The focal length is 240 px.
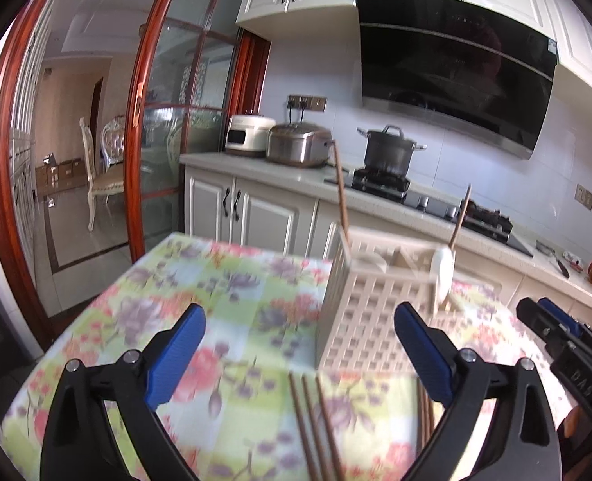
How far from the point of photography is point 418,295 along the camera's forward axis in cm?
19.0

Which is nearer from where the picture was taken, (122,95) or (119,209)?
(119,209)

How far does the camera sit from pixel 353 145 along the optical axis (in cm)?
122.2

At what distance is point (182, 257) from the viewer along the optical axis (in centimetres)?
42.0

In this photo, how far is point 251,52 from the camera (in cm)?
125.1

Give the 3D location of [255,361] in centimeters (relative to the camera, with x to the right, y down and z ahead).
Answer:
(-4.7, 13.8, 24.8)

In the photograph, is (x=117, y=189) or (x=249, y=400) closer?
(x=249, y=400)

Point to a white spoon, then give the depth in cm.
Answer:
(444, 272), 22.9 cm

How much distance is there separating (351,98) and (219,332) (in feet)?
4.286

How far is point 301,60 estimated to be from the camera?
1.198 metres

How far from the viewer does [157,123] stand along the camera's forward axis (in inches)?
40.50

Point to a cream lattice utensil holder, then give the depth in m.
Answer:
(364, 315), 0.203 m

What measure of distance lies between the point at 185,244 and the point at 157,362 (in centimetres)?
44.2

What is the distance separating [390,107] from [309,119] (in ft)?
1.647

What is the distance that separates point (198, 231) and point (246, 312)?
987mm

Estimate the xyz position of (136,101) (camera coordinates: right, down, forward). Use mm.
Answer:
(-769, -663, 824)

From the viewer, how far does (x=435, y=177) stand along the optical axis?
1.051 meters

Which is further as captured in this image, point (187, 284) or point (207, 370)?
point (187, 284)

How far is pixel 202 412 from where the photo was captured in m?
0.176

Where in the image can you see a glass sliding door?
(172, 139)
